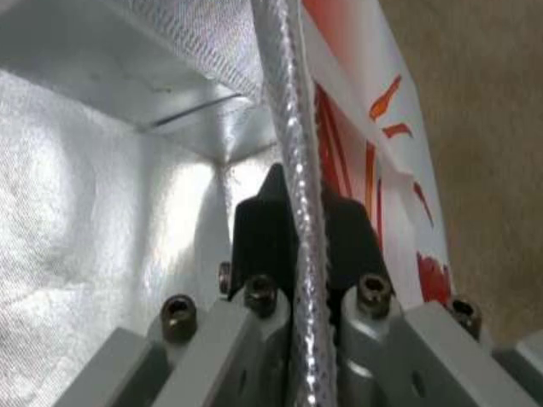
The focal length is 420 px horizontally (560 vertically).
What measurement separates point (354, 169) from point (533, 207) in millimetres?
582

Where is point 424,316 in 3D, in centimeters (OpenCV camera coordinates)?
(3.0, 1.7, 8.4)

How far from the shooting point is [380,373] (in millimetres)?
91

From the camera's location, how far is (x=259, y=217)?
0.387ft

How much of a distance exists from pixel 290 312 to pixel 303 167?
27 millimetres

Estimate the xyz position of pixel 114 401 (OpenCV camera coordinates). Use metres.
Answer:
(-0.027, 0.025, 0.071)

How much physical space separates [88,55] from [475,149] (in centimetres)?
62.7

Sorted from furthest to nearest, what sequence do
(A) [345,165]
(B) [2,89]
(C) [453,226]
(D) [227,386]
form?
(C) [453,226] > (B) [2,89] > (A) [345,165] > (D) [227,386]

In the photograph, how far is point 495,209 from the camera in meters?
0.625

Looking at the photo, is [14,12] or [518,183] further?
[518,183]

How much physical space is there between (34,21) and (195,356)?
162mm

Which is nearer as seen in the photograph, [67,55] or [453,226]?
[67,55]

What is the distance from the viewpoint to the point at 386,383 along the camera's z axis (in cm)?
9.0

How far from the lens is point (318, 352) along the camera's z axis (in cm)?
9.3

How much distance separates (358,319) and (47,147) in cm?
19.5

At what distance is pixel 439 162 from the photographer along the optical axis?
2.142 feet

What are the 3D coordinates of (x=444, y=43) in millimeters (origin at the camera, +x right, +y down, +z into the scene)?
(318, -223, 771)

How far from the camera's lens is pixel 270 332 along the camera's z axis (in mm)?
92

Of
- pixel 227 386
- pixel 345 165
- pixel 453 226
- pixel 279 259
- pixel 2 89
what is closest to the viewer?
pixel 227 386

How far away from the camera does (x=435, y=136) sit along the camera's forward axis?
2.212 ft

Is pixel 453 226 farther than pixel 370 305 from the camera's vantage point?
Yes

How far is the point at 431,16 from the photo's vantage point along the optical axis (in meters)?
0.802

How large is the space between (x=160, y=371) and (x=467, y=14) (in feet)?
2.872
